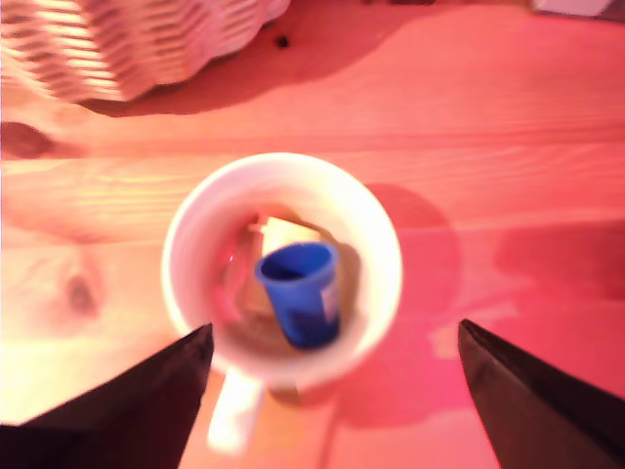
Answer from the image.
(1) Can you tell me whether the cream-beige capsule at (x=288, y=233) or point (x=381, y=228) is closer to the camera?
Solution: point (x=381, y=228)
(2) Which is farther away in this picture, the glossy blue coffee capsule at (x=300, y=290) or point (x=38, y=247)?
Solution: point (x=38, y=247)
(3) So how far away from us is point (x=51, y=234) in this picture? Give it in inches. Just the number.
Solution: 8.9
